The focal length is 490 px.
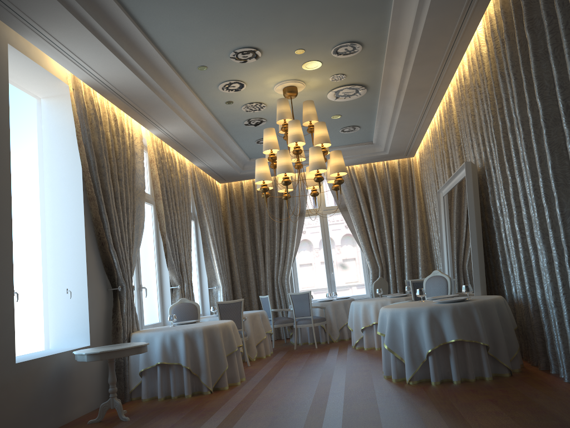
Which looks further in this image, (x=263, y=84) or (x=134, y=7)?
(x=263, y=84)

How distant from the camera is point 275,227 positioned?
1242 cm

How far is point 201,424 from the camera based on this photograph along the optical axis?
186 inches

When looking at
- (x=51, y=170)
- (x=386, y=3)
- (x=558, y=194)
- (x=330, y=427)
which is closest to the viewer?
(x=330, y=427)

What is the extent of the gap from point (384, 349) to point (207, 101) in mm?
4714

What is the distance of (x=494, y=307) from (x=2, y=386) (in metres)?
5.06

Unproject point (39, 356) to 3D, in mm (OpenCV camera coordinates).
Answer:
(-2620, 1516, 5262)

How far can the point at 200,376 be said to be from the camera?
625 cm

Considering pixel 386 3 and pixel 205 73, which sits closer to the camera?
pixel 386 3

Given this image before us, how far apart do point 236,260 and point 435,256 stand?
4811mm

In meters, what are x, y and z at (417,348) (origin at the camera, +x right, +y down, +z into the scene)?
(1.49, 1.51, 5.55)

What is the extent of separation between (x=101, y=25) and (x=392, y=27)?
3.45 meters

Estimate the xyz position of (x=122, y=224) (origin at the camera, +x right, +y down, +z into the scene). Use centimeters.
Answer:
(-228, 14, 690)

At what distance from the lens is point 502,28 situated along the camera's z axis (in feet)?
18.3

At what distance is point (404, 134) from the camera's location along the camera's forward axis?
10.1m

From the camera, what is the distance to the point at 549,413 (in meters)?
3.90

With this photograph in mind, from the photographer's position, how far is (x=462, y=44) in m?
6.41

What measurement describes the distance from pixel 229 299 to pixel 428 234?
509 cm

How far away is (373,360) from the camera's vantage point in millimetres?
7355

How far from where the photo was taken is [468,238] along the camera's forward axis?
276 inches

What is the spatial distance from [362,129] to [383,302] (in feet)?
12.5

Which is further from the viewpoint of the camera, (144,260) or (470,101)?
(144,260)

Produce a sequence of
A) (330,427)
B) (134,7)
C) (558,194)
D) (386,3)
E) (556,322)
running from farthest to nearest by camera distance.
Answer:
(386,3), (134,7), (556,322), (558,194), (330,427)
